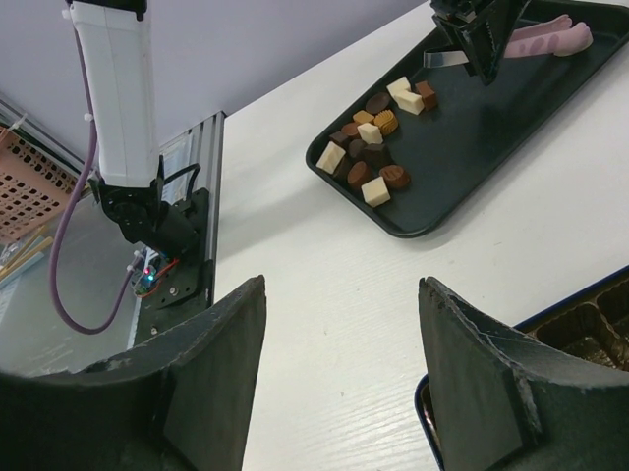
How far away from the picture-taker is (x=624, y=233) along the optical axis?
0.317 meters

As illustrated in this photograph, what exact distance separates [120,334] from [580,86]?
24.21 inches

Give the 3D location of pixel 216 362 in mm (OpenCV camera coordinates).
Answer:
(-21, 27, 93)

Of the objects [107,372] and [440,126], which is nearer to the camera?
[107,372]

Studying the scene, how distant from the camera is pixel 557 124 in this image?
407 millimetres

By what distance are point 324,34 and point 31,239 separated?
0.703 m

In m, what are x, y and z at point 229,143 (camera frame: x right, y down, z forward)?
(-0.141, -0.155, 0.728)

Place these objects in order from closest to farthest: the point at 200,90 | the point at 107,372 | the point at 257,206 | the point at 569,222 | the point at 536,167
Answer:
the point at 107,372
the point at 569,222
the point at 536,167
the point at 257,206
the point at 200,90

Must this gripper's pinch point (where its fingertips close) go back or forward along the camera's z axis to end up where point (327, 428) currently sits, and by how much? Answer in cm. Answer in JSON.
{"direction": "forward", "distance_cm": 21.1}

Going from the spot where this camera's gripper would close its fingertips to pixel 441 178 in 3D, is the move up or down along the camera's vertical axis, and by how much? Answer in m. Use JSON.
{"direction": "up", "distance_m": 0.079}

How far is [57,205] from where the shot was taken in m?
0.897

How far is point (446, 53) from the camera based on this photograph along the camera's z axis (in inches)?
17.04

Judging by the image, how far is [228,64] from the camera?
752mm

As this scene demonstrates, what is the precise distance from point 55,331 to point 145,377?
0.716 meters

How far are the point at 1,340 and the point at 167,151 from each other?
0.422m

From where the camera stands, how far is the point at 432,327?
0.122 m

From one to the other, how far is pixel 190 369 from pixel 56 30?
0.794 meters

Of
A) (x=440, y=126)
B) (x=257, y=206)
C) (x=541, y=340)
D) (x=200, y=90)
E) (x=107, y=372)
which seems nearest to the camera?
(x=107, y=372)

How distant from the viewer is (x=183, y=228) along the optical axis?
581 millimetres

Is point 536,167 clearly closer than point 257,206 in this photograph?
Yes

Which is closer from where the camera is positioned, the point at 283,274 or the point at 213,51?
the point at 283,274

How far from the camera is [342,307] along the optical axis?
1.385ft

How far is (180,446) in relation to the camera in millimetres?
74

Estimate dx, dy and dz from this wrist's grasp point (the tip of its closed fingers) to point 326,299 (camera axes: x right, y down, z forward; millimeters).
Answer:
(4, 49, 288)

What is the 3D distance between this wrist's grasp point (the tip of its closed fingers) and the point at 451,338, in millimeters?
55

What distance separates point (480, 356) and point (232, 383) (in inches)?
2.35

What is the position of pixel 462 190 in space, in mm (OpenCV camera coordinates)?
(151, -45, 422)
